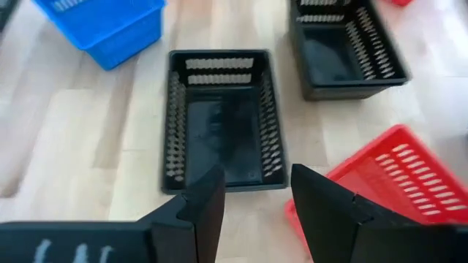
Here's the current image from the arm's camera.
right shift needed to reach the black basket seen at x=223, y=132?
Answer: no
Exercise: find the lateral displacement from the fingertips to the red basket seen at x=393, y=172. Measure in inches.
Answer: right 6.3 in
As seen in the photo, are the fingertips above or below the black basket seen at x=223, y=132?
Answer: below
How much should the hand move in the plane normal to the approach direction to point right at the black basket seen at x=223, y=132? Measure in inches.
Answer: left 1.0 in; down 1.6 in
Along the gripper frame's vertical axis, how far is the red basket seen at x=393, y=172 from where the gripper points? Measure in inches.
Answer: down 2.9 in
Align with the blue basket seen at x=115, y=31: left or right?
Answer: left
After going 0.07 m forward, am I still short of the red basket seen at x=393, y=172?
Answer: yes
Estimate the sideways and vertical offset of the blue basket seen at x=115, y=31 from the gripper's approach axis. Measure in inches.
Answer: left 5.5 in; up 2.7 in
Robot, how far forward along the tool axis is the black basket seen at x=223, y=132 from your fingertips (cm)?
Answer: 16.1 cm
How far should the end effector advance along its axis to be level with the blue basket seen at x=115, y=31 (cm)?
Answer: 18.2 cm
